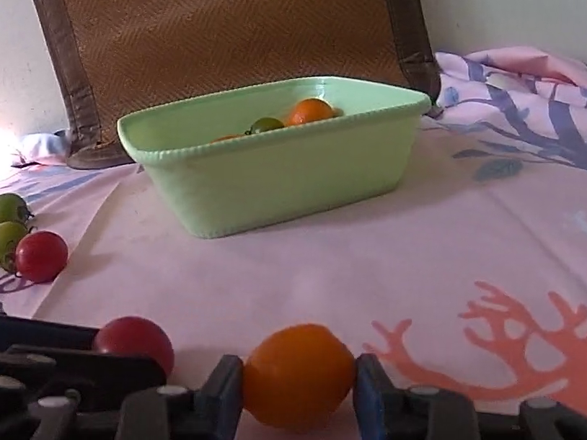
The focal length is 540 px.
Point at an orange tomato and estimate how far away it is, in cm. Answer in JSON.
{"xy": [298, 376], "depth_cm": 13.3}
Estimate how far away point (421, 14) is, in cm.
49.6
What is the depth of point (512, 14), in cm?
51.5
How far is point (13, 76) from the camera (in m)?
0.537
